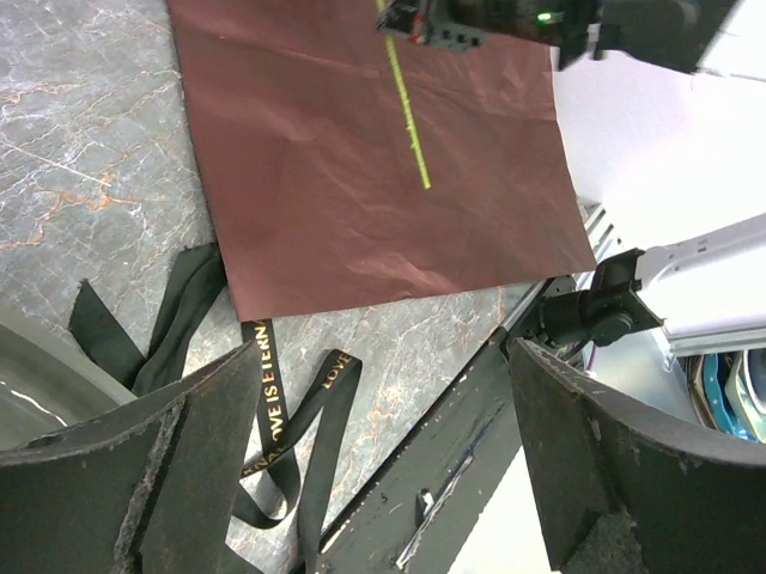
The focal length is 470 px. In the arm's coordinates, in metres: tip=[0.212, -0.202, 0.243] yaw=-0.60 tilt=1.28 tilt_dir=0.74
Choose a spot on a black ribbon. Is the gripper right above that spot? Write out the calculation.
Black ribbon: pixel (198, 275)
Going straight down, the gripper lands at: (188, 401)
Gap right in the image ≈ -0.007 m, ignoring height (the point only appears right of the landing spot because of the viewpoint)
Gap up in the image ≈ 0.091 m
Image right, in the arm's axes = (cos(yaw), sin(yaw)) = (cos(-0.60), sin(-0.60)) = (0.825, -0.565)
Image up, in the arm's axes = (-sin(yaw), cos(yaw)) = (0.565, 0.825)
Move = gap right × image right + gap up × image up = -0.007 × (0.825, -0.565) + 0.091 × (0.565, 0.825) = (0.046, 0.079) m
Goal = tip + move = (0.212, -0.202) + (0.046, 0.079) = (0.258, -0.123) m
Length of the move = √(0.046² + 0.079²) = 0.091 m
Lined up (within 0.02 m)? 0.091 ≥ 0.02, so no
